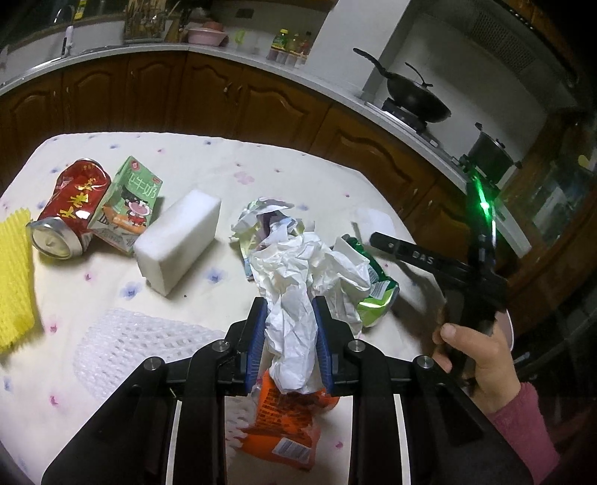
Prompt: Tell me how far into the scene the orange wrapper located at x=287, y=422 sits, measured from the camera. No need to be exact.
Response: 11cm

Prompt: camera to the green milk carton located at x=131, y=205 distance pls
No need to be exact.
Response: 17cm

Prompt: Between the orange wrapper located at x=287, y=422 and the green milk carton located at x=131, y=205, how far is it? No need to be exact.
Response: 20cm

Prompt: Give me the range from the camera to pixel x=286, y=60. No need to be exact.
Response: 97cm

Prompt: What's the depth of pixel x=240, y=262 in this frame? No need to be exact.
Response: 21cm

